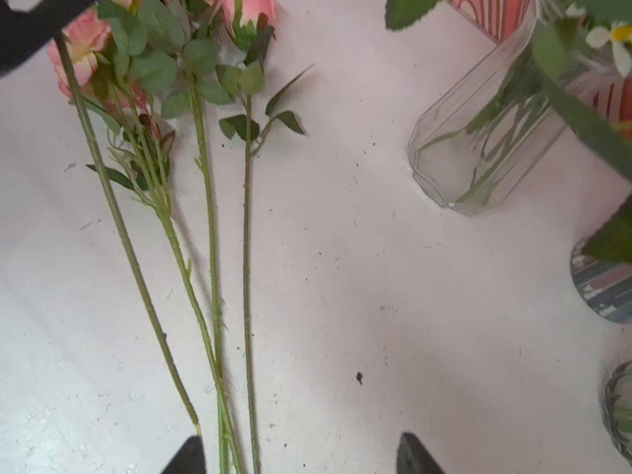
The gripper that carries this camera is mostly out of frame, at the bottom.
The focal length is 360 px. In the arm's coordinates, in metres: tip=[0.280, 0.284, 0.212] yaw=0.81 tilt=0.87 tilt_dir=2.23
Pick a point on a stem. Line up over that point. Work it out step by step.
Stem: at (248, 155)
Going straight down, the gripper lands at: (262, 424)
Offset right in the image ≈ -0.025 m
Offset up in the image ≈ 0.219 m
Image right, in the arm's axes = (cos(yaw), sin(yaw)) = (cos(0.81), sin(0.81)) = (0.689, 0.724)
Image up, in the arm's axes = (-sin(yaw), cos(yaw)) = (-0.724, 0.689)
Move = offset right · image right + offset up · image up = -0.025 · (0.689, 0.724) + 0.219 · (-0.724, 0.689) = (-0.176, 0.133) m
New position = tip + move = (0.280, 0.284) + (-0.176, 0.133) = (0.104, 0.417) m
Length of the move = √((-0.176)² + 0.133²) = 0.221 m
Already lined up (within 0.02 m)? 0.221 ≥ 0.02, so no
